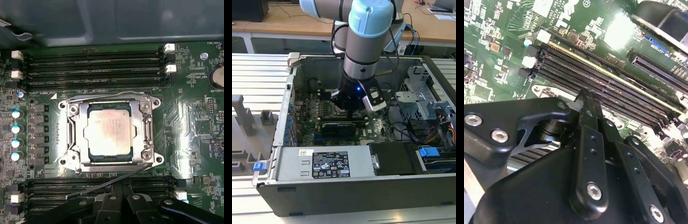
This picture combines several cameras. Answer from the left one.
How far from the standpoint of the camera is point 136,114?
17.8 centimetres

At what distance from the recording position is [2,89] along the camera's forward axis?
0.619ft

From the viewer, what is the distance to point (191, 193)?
17.7 centimetres

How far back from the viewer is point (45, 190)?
177mm

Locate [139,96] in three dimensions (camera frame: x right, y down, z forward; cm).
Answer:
(2.7, -1.5, 18.3)

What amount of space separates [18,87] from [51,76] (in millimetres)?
33

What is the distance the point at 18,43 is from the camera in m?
0.19

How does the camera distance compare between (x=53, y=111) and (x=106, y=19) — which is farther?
(x=53, y=111)

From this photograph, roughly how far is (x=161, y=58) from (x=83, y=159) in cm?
12.2

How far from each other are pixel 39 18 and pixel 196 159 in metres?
0.19

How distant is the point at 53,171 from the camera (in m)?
0.18

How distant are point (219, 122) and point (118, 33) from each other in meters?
0.13

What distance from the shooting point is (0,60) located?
19.4 cm

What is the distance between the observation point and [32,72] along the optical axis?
189 millimetres

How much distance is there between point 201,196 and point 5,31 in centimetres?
24.0

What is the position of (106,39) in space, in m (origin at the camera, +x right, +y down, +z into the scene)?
(-0.005, -0.072, 0.186)

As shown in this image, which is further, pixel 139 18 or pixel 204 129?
pixel 204 129

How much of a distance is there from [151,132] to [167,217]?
8.5cm

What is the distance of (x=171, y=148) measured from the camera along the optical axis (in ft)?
0.60

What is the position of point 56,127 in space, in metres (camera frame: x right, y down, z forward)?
(-0.056, 0.016, 0.185)

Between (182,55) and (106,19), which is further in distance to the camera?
(182,55)
